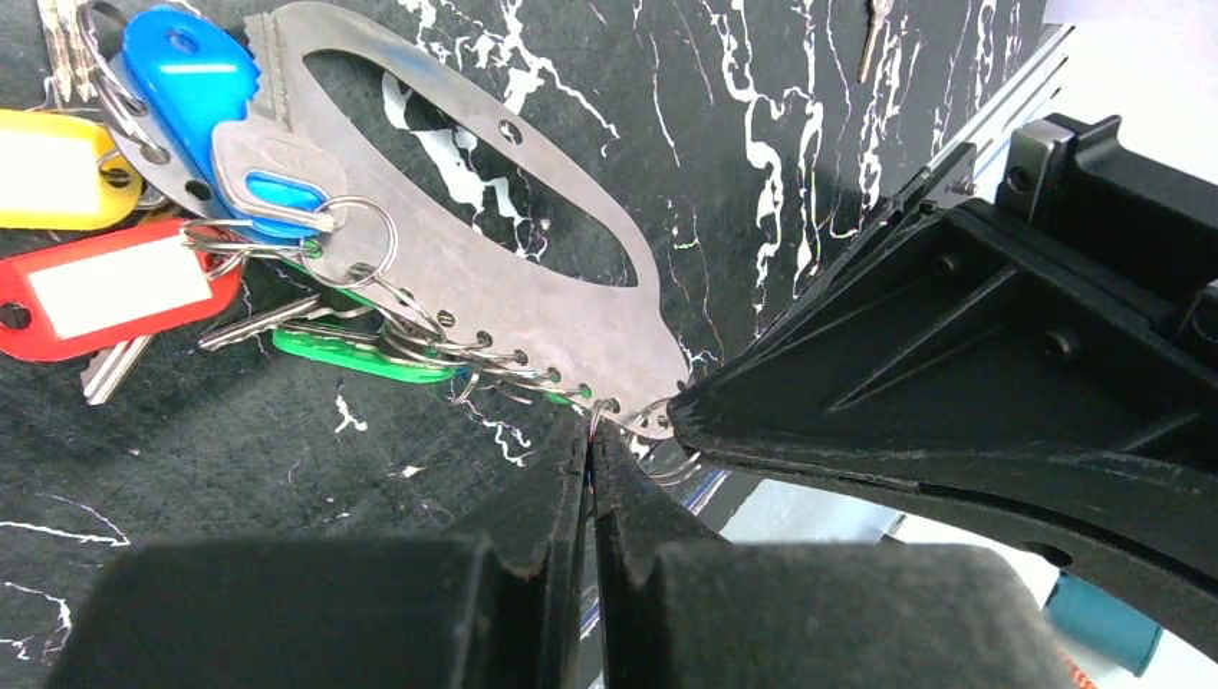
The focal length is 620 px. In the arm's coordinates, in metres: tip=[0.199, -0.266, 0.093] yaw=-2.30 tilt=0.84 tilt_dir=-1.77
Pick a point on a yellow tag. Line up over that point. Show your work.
Yellow tag: at (56, 193)
Where the gripper would land: (421, 323)
Gap right in the picture ≈ -0.077 m
Gap up in the picture ≈ 0.056 m
Picture right, in the arm's axes = (cos(yaw), sin(yaw)) = (cos(-2.30), sin(-2.30)) = (-0.666, -0.746)
Picture up, in the arm's axes = (-sin(yaw), cos(yaw)) = (0.746, -0.666)
Move = gap right × picture right + gap up × picture up = -0.077 × (-0.666, -0.746) + 0.056 × (0.746, -0.666) = (0.093, 0.020) m
Goal = tip + move = (0.199, -0.266) + (0.093, 0.020) = (0.292, -0.246) m
Length of the move = √(0.093² + 0.020²) = 0.095 m
Lined up to begin with (within 0.02 m)? 0.095 ≥ 0.02, so no
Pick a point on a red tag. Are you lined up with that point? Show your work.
Red tag: at (99, 290)
Where the gripper would land: (421, 323)
Gap right in the picture ≈ -0.076 m
Gap up in the picture ≈ 0.039 m
Picture right, in the arm's axes = (cos(yaw), sin(yaw)) = (cos(-2.30), sin(-2.30)) = (-0.666, -0.746)
Picture up, in the arm's axes = (-sin(yaw), cos(yaw)) = (0.746, -0.666)
Move = gap right × picture right + gap up × picture up = -0.076 × (-0.666, -0.746) + 0.039 × (0.746, -0.666) = (0.080, 0.031) m
Goal = tip + move = (0.199, -0.266) + (0.080, 0.031) = (0.279, -0.235) m
Length of the move = √(0.080² + 0.031²) = 0.086 m
Lined up (within 0.02 m)? 0.086 ≥ 0.02, so no
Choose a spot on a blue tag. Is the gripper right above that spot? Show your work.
Blue tag: at (191, 68)
Where the gripper would land: (421, 323)
Gap right in the picture ≈ -0.052 m
Gap up in the picture ≈ 0.078 m
Picture right, in the arm's axes = (cos(yaw), sin(yaw)) = (cos(-2.30), sin(-2.30)) = (-0.666, -0.746)
Picture up, in the arm's axes = (-sin(yaw), cos(yaw)) = (0.746, -0.666)
Move = gap right × picture right + gap up × picture up = -0.052 × (-0.666, -0.746) + 0.078 × (0.746, -0.666) = (0.093, -0.013) m
Goal = tip + move = (0.199, -0.266) + (0.093, -0.013) = (0.292, -0.279) m
Length of the move = √(0.093² + (-0.013)²) = 0.094 m
Lined up (within 0.02 m)? 0.094 ≥ 0.02, so no
